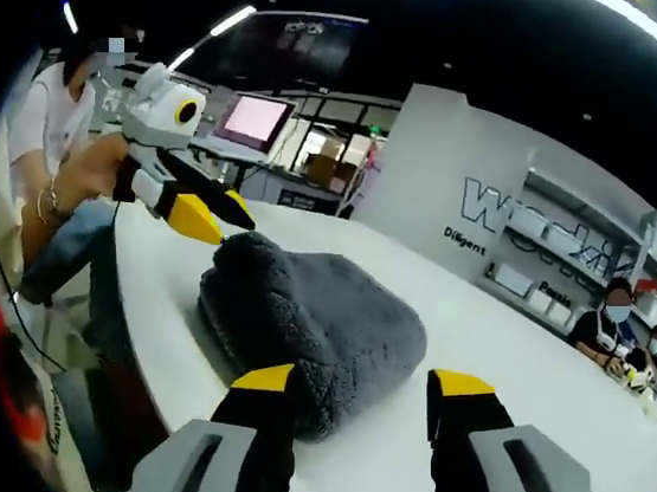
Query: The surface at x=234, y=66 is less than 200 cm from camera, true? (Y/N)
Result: Y.
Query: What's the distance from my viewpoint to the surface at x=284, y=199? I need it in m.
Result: I'd say 2.445 m.
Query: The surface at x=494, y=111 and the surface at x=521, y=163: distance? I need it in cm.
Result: It's about 72.6 cm.
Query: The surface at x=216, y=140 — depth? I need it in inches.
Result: 33.4 in or so.
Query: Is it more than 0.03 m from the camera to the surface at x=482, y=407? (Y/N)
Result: Y.
